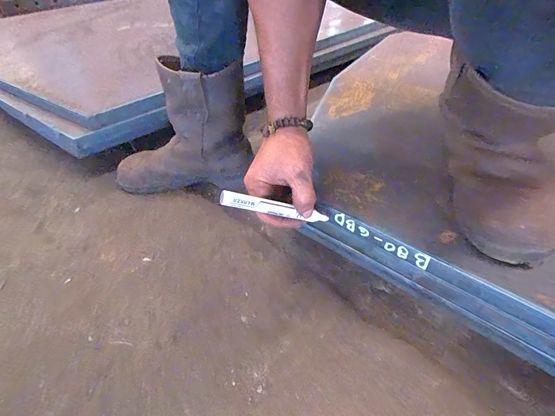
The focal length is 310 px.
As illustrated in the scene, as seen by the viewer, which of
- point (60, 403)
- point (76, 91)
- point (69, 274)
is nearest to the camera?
point (60, 403)

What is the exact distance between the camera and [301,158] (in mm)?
334

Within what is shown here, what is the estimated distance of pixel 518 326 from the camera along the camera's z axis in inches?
11.55

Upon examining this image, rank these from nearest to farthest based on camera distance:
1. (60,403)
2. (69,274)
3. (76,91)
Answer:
(60,403)
(69,274)
(76,91)

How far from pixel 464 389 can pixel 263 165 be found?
31.9 cm

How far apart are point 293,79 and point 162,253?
0.32m

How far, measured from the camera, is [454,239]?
1.089 feet

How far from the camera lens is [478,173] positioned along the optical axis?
36.9 centimetres

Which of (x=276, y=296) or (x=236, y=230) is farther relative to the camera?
(x=236, y=230)

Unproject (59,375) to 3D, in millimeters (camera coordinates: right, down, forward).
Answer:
(-247, 189, 353)

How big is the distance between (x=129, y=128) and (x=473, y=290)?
621 millimetres

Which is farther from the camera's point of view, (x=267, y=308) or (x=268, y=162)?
(x=267, y=308)

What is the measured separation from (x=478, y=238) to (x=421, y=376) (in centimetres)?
16.1

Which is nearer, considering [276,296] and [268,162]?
[268,162]

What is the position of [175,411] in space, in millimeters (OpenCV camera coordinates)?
(-105, 209, 323)

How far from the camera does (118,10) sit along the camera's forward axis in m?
1.28

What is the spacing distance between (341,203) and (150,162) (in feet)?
1.18

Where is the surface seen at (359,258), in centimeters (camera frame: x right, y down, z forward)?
(10.2, 6.2, 39.0)

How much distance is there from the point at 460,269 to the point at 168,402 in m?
0.33

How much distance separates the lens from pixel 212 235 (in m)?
0.51

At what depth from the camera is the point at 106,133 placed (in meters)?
0.58

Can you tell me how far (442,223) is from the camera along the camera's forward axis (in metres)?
0.35

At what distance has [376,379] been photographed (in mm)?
341
